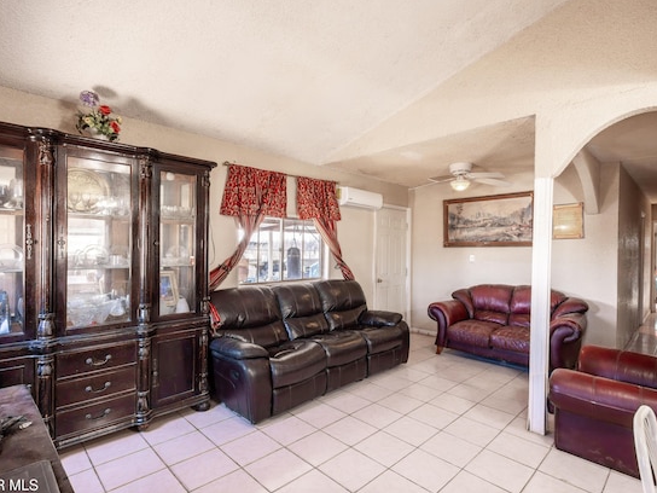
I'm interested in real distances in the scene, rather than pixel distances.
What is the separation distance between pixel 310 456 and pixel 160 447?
1103 mm

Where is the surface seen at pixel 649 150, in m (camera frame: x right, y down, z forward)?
(3.63, -1.08, 3.89)

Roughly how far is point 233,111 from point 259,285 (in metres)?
1.88

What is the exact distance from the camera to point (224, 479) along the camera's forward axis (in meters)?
2.21

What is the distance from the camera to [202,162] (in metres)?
3.19

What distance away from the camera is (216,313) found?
338 cm

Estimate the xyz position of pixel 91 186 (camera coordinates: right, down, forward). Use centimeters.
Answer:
(-178, -45, 272)

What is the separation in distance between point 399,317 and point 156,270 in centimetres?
274

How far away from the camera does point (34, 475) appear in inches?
45.3

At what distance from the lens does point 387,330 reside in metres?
4.00

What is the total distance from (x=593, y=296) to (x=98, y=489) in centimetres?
530

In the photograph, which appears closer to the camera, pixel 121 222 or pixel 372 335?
pixel 121 222

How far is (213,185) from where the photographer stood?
371cm

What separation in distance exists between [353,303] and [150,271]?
250cm

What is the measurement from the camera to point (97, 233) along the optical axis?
9.09 ft

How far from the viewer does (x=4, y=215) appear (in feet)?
7.77

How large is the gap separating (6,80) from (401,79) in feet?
10.0

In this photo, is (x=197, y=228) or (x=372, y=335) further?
(x=372, y=335)

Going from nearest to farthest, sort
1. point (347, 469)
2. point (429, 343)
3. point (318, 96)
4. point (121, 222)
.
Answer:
point (347, 469) < point (121, 222) < point (318, 96) < point (429, 343)

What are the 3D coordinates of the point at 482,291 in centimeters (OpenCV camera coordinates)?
(219, 65, 493)

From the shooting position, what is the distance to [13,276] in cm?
240

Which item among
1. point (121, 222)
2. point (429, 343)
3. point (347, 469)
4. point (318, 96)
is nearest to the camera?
point (347, 469)

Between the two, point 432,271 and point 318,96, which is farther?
point 432,271
